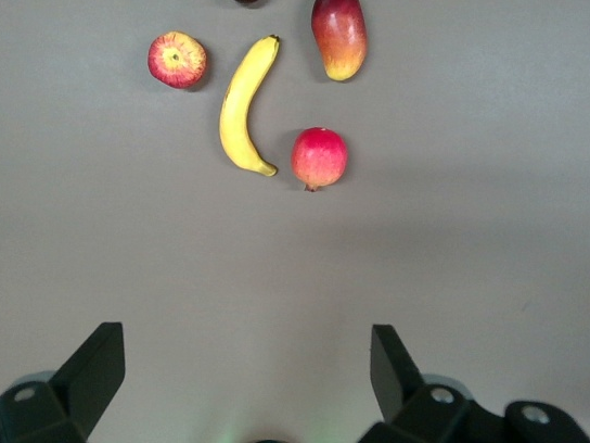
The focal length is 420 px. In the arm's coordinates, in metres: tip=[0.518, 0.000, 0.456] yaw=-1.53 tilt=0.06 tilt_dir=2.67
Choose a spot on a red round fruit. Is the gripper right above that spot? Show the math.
Red round fruit: pixel (319, 152)
Spot straight below the gripper: (276, 185)
Offset right in the image ≈ 0.059 m
Offset up in the image ≈ 0.051 m
Image right, in the arm's axes = (cos(yaw), sin(yaw)) = (cos(-1.53), sin(-1.53)) = (0.041, -0.999)
Image up, in the arm's axes = (-sin(yaw), cos(yaw)) = (0.999, 0.041)
Move = offset right × image right + offset up × image up = 0.059 × (0.041, -0.999) + 0.051 × (0.999, 0.041) = (0.053, -0.057) m
Target = tip + move = (0.518, 0.000) + (0.053, -0.057) = (0.571, -0.057) m
Length of the move = √(0.053² + (-0.057)²) = 0.078 m
Lined up (within 0.02 m)? 0.078 ≥ 0.02, so no
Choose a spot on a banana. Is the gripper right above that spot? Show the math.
Banana: pixel (240, 149)
Spot straight below the gripper: (276, 185)
Offset right in the image ≈ -0.047 m
Offset up in the image ≈ 0.056 m
Image right, in the arm's axes = (cos(yaw), sin(yaw)) = (cos(-1.53), sin(-1.53)) = (0.041, -0.999)
Image up, in the arm's axes = (-sin(yaw), cos(yaw)) = (0.999, 0.041)
Move = offset right × image right + offset up × image up = -0.047 × (0.041, -0.999) + 0.056 × (0.999, 0.041) = (0.054, 0.049) m
Target = tip + move = (0.518, 0.000) + (0.054, 0.049) = (0.572, 0.049) m
Length of the move = √(0.054² + 0.049²) = 0.073 m
Lined up (within 0.02 m)? 0.073 ≥ 0.02, so no
